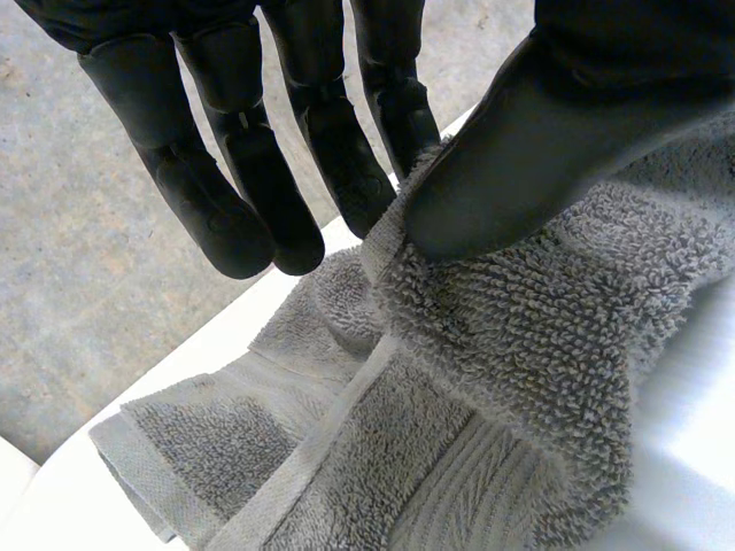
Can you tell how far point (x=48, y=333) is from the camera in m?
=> 0.606
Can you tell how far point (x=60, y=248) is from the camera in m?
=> 0.599
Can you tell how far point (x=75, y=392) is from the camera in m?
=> 0.626
